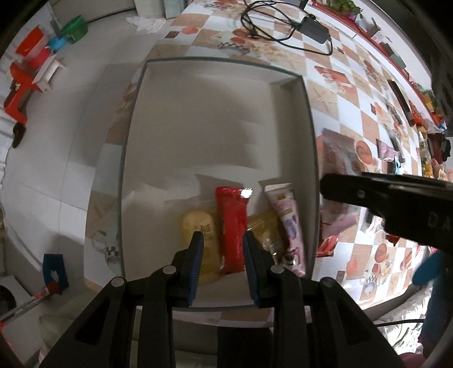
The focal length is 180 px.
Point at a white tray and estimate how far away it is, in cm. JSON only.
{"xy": [215, 119], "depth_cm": 19.6}
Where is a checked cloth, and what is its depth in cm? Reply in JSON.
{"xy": [343, 93], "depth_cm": 23.0}
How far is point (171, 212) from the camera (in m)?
0.183
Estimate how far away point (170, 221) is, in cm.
18.3
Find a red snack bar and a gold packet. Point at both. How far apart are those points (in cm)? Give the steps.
Red snack bar: pixel (232, 223), depth ≈ 17.0 cm
Gold packet: pixel (264, 226), depth ≈ 18.2 cm
Difference in the image plane ≈ 3.6 cm
Depth difference = 18.2 − 17.0 = 1.2 cm
Distance = √(difference in the image plane² + depth difference²) = √(3.6² + 1.2²) = 3.8 cm
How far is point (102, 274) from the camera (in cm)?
16.8
